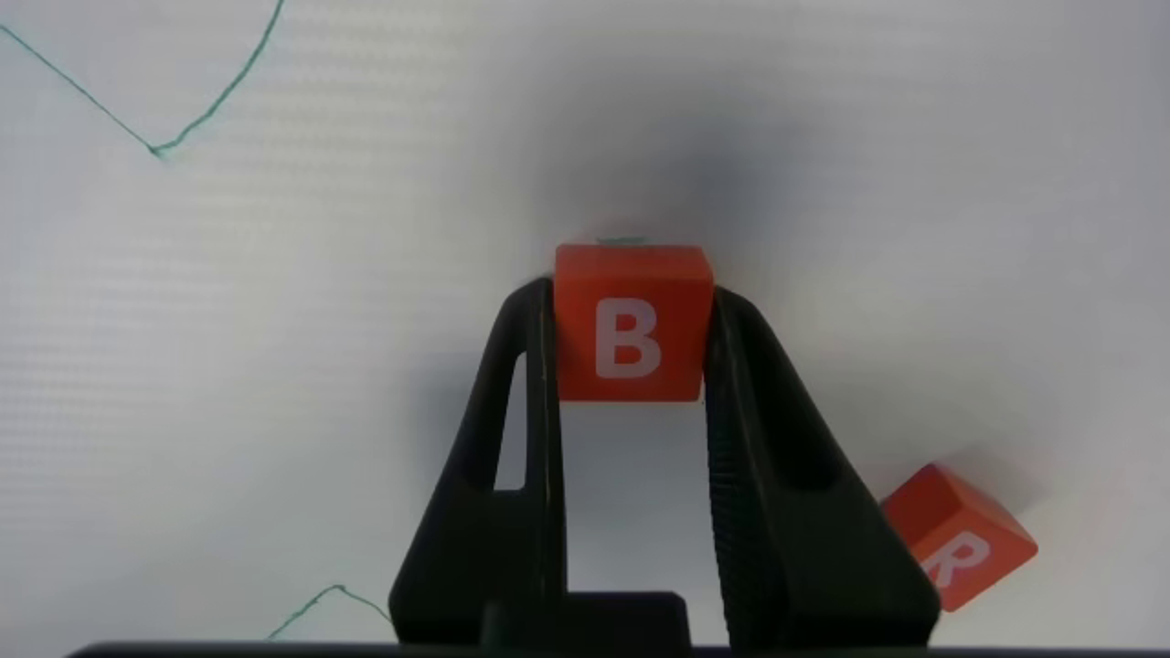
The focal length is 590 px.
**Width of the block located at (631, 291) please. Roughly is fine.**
3 cm

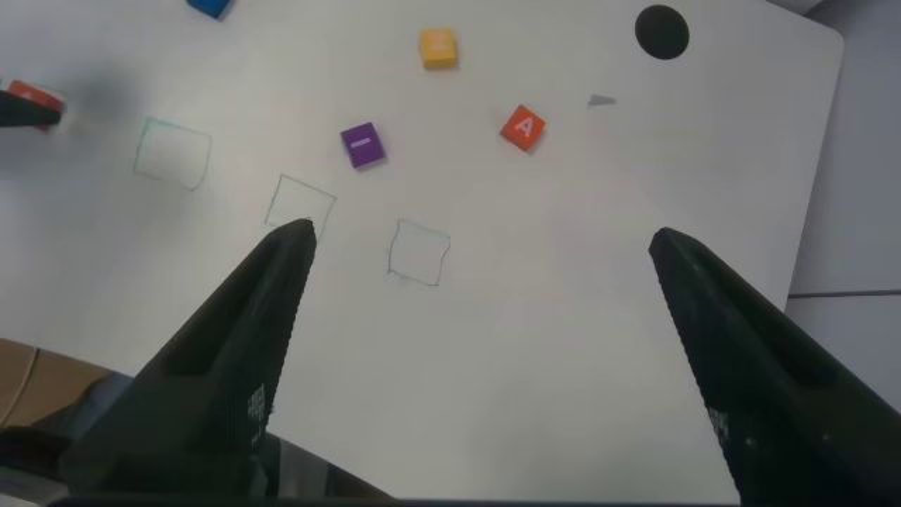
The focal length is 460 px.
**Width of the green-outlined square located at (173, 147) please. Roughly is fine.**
6 cm

